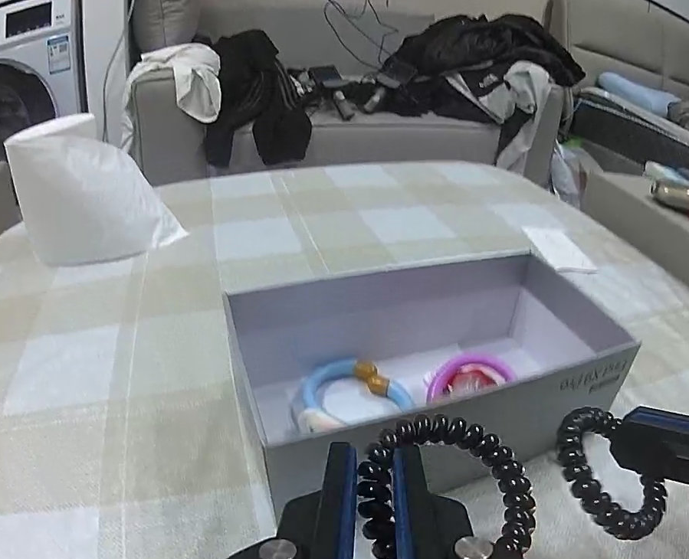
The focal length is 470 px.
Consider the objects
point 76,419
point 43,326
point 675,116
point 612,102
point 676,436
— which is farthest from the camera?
point 612,102

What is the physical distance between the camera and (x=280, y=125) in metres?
1.225

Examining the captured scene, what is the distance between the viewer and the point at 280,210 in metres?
0.477

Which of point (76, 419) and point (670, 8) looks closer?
point (76, 419)

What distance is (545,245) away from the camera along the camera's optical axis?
17.12 inches

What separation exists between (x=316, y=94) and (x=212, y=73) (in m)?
0.345

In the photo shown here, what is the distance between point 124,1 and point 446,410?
4.751ft

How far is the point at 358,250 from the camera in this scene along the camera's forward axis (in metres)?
0.401

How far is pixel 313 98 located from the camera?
1.359 metres

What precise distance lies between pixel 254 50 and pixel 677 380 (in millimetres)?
1418

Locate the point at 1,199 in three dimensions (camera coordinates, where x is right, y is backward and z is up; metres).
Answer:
(-0.490, -0.541, 0.133)

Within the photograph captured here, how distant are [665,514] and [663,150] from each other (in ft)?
6.160

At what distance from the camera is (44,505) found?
175 millimetres

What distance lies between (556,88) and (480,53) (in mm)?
281

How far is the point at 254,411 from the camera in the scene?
6.13 inches

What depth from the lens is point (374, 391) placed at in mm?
249

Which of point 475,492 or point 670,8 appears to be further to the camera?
point 670,8

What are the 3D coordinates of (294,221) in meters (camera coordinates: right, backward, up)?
(-0.048, -0.451, 0.056)

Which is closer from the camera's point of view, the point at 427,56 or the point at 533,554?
the point at 533,554

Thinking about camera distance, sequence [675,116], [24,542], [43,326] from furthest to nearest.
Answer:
[675,116]
[43,326]
[24,542]

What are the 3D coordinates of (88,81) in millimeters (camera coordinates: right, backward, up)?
(-752, -1165, 608)

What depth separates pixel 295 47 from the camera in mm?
1647

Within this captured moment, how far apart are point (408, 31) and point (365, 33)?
22.1 cm
